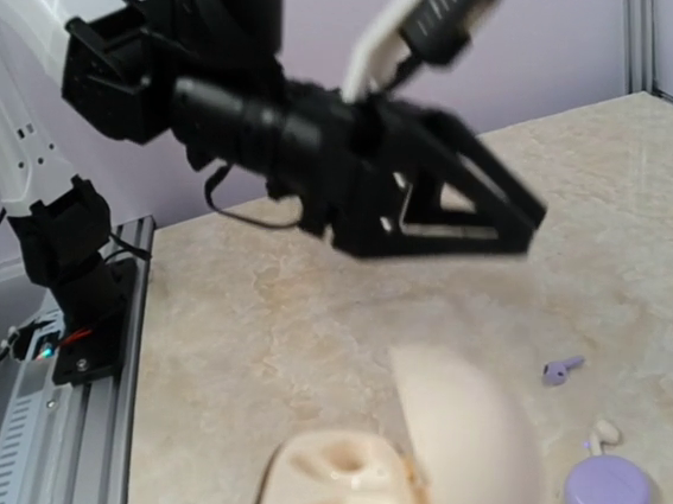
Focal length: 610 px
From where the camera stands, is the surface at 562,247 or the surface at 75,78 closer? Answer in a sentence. That's the surface at 75,78.
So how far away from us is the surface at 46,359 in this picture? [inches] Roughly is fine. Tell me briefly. 22 inches.
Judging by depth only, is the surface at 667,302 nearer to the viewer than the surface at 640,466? No
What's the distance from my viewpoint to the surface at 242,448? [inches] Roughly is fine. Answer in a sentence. It's about 17 inches away.
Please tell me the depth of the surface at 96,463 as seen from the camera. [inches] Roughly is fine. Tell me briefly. About 17 inches from the camera.
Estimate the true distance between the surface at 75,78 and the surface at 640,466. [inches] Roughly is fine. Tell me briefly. About 16 inches.
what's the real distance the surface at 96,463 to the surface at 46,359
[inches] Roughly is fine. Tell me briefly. approx 7 inches
